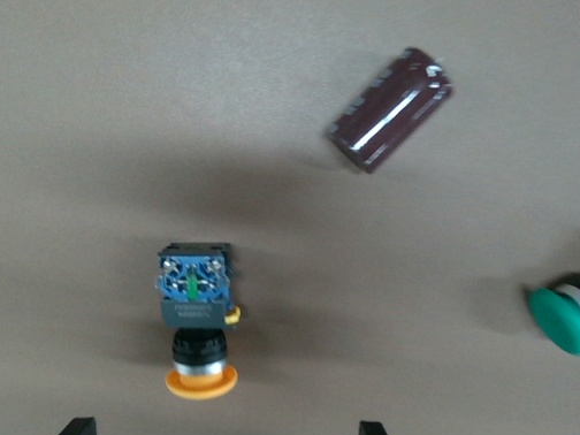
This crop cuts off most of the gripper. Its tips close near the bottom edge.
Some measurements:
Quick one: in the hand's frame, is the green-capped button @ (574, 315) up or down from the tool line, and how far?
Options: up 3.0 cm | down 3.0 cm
up 3.0 cm
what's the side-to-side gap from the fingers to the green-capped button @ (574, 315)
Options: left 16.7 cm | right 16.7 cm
right 16.7 cm
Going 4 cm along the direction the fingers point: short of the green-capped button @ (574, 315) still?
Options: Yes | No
Yes
